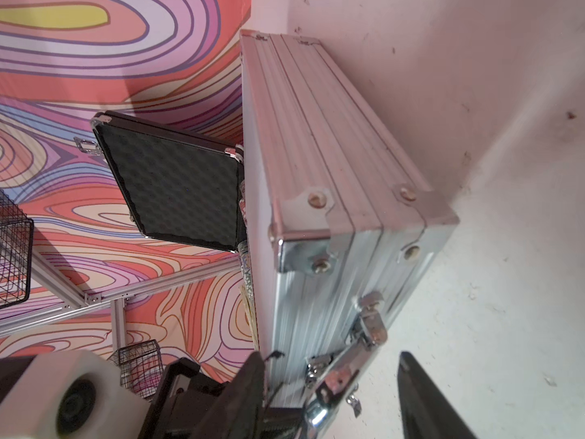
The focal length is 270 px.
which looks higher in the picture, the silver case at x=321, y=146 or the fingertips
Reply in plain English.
In the picture, the silver case at x=321, y=146 appears higher than the fingertips.

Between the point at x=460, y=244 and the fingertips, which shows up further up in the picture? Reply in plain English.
The point at x=460, y=244 is further up in the picture.

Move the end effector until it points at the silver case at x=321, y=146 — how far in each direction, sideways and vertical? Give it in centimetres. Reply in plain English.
The end effector points straight at the silver case after shifting 0.5 cm left and 6.0 cm up.

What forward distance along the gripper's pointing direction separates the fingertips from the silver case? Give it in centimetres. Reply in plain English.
Projected onto the approach axis, the distance from the fingertips to the silver case comes to 5.0 cm.

